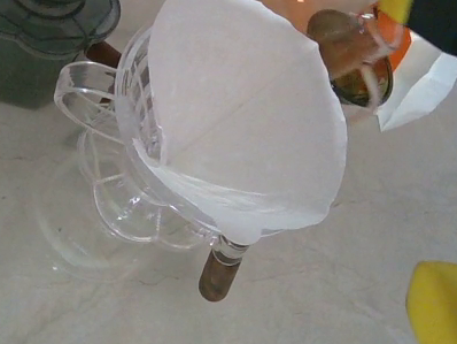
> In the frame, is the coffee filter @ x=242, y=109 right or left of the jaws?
right
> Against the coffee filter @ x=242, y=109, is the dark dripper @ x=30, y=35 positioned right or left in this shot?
left
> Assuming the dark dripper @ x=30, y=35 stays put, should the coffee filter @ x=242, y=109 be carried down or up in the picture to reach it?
up
